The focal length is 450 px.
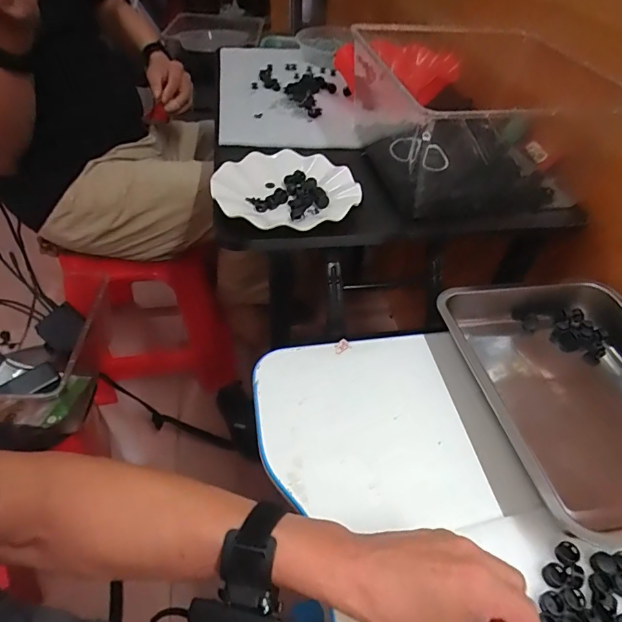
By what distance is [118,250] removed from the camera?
35.64 inches

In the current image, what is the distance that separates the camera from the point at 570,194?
2.049 ft

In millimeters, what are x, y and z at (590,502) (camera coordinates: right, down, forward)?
(262, 179, 418)

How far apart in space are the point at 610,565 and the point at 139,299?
4.764 ft

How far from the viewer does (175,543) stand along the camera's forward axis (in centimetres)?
31.1

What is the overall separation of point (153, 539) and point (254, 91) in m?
0.777

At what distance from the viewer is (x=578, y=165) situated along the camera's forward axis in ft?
2.025

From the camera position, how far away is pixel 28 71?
63.4 centimetres

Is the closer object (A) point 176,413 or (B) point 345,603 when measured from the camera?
(B) point 345,603

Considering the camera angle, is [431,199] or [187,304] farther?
[187,304]

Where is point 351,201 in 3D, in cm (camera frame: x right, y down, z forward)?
(5.0, -13.5, 55.5)

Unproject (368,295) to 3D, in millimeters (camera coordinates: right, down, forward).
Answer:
(94, -25, 728)

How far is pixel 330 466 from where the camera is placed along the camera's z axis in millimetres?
439

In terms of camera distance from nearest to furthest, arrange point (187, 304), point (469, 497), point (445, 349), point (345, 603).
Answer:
point (345, 603)
point (469, 497)
point (445, 349)
point (187, 304)

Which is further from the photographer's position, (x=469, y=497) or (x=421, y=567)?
(x=469, y=497)

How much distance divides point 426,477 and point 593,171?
1.507 feet

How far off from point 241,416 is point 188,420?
0.480 ft

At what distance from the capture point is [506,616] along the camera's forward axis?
11.30 inches

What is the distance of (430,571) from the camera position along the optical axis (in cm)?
29.4

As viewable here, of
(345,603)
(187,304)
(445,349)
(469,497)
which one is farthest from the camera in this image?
(187,304)

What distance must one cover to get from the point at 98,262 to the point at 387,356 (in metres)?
0.707

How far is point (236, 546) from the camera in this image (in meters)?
0.301

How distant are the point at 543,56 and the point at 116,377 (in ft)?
3.634
